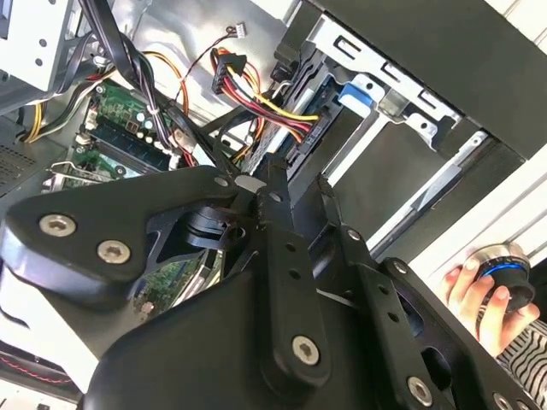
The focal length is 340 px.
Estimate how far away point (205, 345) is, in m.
0.062
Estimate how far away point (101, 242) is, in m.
0.068
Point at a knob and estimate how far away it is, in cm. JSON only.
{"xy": [504, 260], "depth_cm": 39.1}
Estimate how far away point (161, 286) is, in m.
0.448
